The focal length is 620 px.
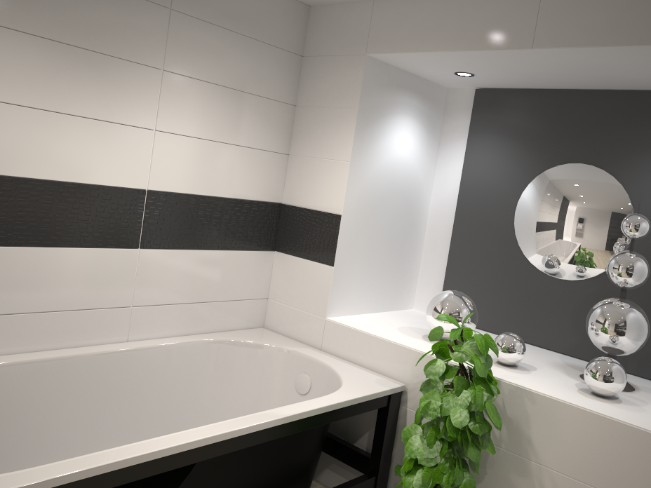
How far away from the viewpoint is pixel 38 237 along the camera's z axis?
2.54 metres

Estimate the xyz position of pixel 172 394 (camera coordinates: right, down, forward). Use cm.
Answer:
(-75, 74, 307)

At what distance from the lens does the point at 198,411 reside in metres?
3.20

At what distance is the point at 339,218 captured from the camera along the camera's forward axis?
328 centimetres

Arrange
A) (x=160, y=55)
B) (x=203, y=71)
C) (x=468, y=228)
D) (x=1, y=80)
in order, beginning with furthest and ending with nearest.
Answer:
(x=468, y=228)
(x=203, y=71)
(x=160, y=55)
(x=1, y=80)

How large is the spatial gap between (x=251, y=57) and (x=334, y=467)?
218 centimetres

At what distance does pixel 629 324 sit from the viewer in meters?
2.74

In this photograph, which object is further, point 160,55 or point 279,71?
point 279,71

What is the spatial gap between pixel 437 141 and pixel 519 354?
4.95ft

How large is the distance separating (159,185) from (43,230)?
579mm

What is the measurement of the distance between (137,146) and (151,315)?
0.83 metres

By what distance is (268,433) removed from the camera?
2328 mm

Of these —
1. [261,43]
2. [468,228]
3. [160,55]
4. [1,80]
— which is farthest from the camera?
[468,228]

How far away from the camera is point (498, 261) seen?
3.57 metres

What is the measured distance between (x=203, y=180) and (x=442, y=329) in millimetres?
1388

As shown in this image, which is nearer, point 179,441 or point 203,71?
point 179,441

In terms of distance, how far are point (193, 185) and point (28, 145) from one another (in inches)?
32.6

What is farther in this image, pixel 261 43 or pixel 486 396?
pixel 261 43

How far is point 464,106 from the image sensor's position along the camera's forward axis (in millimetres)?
3756

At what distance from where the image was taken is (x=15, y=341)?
2.56 meters

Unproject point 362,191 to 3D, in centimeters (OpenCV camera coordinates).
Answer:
(20, -28, 337)

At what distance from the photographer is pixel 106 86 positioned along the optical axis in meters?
2.64

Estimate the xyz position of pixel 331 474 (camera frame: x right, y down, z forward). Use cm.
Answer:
(3, 120, 328)
